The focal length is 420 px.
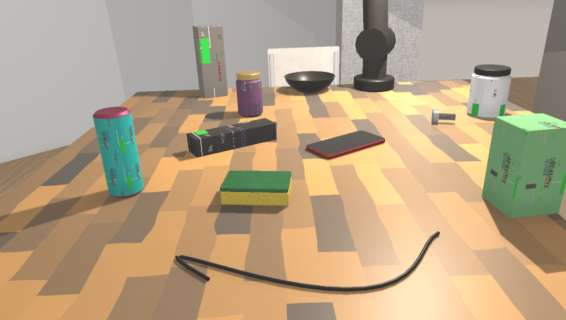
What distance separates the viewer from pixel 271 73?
2471 mm

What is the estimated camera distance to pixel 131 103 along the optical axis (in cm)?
120.5

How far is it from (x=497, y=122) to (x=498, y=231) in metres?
0.148

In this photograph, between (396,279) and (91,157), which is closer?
(396,279)

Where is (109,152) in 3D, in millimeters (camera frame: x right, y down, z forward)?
(-256, -11, 616)

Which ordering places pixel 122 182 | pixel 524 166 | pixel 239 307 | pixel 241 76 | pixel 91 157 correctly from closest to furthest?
pixel 239 307
pixel 524 166
pixel 122 182
pixel 91 157
pixel 241 76

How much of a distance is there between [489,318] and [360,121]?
2.073ft

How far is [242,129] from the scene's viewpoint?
0.831 m

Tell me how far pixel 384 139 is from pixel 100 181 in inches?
21.07

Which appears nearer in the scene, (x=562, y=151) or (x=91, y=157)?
(x=562, y=151)

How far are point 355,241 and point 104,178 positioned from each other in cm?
45.1

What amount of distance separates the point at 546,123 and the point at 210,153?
55.1cm

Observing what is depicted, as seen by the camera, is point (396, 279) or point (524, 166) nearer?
point (396, 279)

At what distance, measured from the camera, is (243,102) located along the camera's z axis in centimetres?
102.2

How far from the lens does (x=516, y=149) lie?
535 mm

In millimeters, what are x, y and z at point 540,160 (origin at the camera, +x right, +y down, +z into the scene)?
(327, 0, 530)

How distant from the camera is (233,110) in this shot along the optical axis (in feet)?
3.625

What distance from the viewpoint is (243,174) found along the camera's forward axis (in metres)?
0.650

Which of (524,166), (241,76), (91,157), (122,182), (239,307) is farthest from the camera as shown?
(241,76)

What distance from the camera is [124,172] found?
2.071ft

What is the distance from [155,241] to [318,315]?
0.240m

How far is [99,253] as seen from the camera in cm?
51.2

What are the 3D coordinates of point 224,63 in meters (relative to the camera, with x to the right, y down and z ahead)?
(-0.171, -0.282, 1.224)
